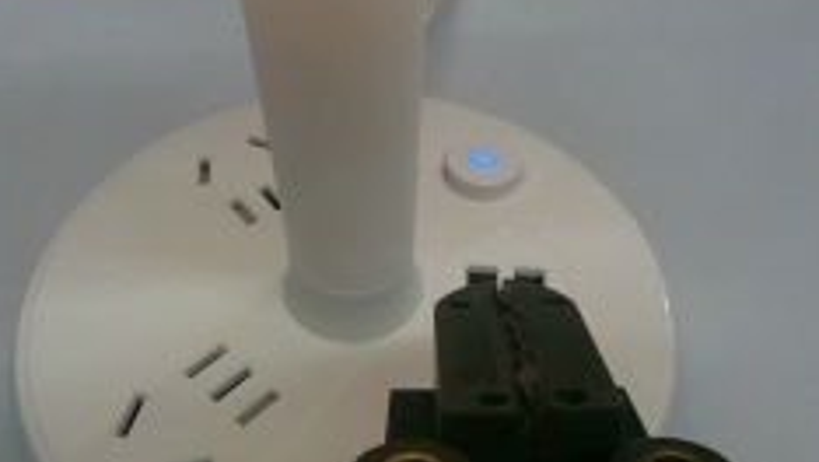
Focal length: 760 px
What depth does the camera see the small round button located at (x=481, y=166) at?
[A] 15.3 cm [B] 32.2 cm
A

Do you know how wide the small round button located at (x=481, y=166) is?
1.5 cm

